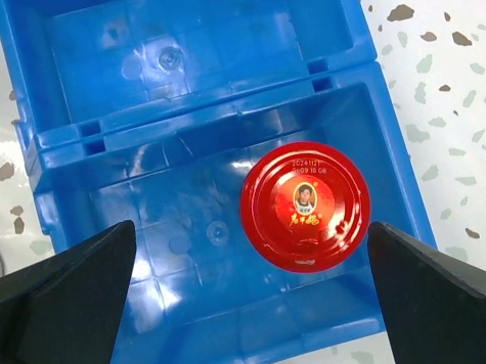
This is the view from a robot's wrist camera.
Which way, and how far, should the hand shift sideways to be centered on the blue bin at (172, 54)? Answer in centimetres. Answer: left 6.9 centimetres
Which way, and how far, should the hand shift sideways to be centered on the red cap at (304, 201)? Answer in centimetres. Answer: right 2.6 centimetres
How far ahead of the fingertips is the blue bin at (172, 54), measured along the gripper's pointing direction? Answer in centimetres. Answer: 22.0 centimetres
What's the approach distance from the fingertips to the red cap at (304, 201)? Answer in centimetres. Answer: 3.9 centimetres
